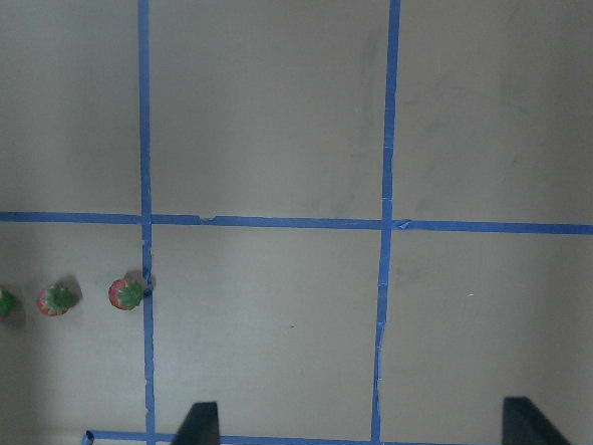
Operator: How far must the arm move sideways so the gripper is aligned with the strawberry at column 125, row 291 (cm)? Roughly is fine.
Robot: left by 21 cm
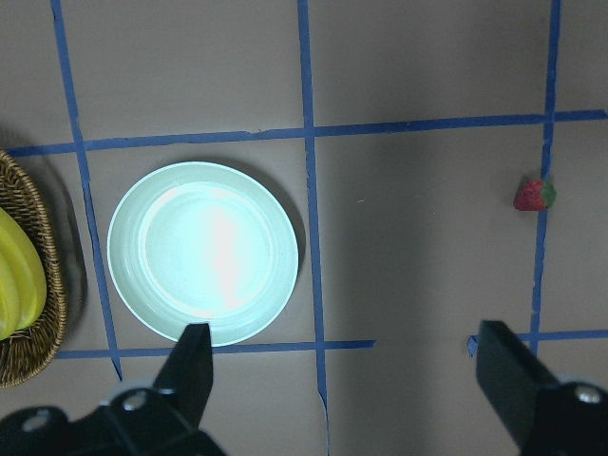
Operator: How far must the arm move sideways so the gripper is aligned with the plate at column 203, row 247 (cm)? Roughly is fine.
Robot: left by 13 cm
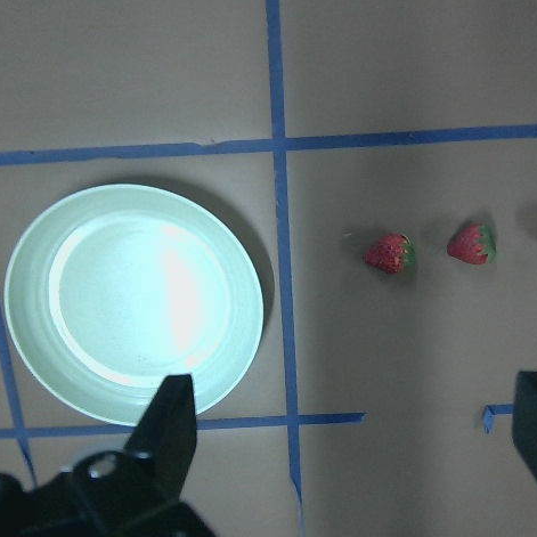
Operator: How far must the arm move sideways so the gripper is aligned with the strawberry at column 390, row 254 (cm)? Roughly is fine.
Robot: right by 4 cm
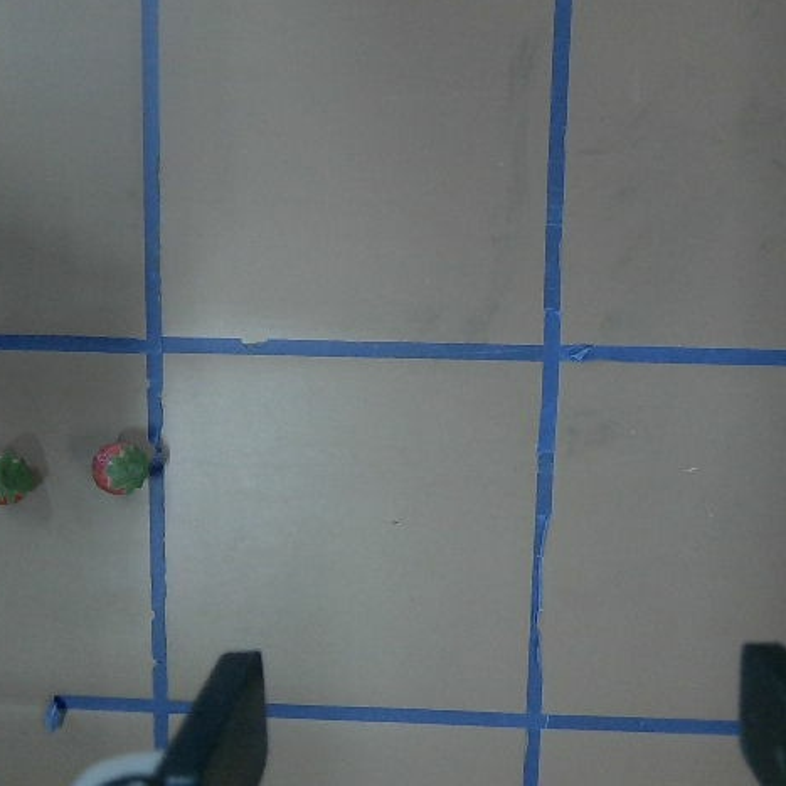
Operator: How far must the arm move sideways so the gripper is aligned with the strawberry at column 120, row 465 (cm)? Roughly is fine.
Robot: left by 20 cm
